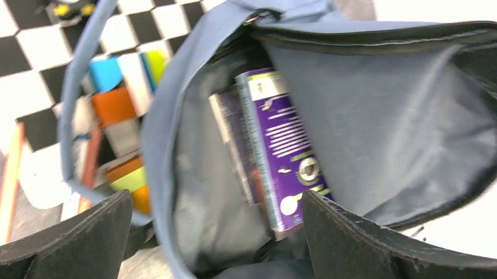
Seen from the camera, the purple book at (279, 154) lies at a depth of 34.9 cm.
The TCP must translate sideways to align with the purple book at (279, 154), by 7.4 cm right.
